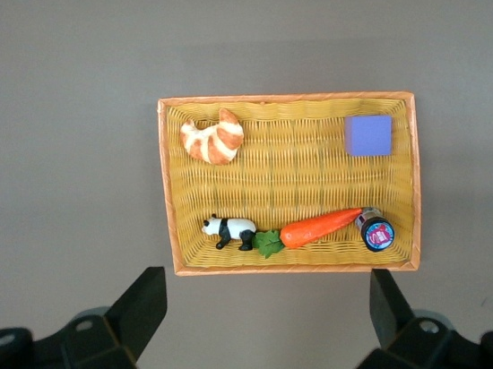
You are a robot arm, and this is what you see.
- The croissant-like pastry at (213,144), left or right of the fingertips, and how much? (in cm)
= left by 11
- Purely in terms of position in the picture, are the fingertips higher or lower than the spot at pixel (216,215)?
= lower
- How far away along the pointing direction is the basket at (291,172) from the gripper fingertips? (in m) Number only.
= 0.44
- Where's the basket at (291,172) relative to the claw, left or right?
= right
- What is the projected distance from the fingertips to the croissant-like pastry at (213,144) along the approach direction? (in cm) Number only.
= 39
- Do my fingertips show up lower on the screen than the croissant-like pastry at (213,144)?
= yes
